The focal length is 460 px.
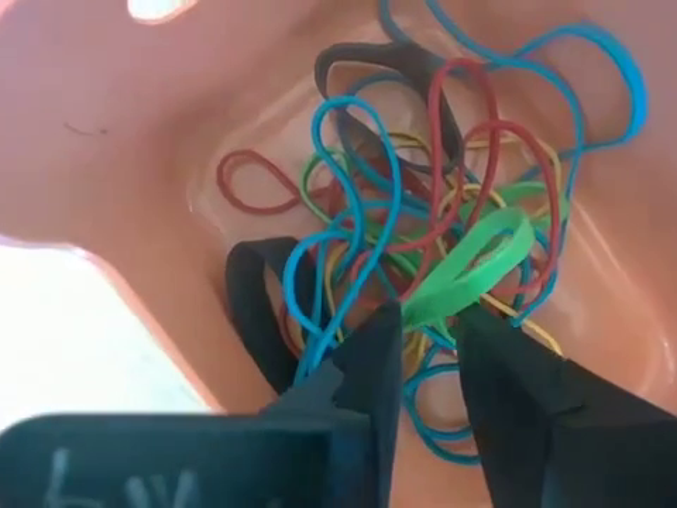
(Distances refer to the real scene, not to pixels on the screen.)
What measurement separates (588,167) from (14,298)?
0.658 feet

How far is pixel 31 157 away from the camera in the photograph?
0.336ft

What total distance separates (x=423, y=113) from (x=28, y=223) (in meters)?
0.115

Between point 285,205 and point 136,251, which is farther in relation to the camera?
point 285,205

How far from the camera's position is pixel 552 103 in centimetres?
13.4

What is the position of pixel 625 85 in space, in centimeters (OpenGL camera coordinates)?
(7.3, 4.3, -11.0)

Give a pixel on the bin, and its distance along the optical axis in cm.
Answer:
[498, 240], 12.2 cm

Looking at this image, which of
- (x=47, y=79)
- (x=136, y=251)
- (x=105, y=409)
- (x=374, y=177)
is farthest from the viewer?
(x=105, y=409)

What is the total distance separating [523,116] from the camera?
0.144 meters

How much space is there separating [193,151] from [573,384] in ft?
0.445

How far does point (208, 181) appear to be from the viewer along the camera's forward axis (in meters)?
0.160

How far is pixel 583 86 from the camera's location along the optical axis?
122mm

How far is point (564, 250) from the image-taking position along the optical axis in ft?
0.504

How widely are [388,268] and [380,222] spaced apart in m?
0.015

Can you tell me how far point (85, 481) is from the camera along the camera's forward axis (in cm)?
3.7

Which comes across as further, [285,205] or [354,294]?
[285,205]

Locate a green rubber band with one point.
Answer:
[477,261]

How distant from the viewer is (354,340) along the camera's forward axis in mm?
81

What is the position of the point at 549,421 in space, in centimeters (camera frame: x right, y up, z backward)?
(2.8, -2.2, -5.9)
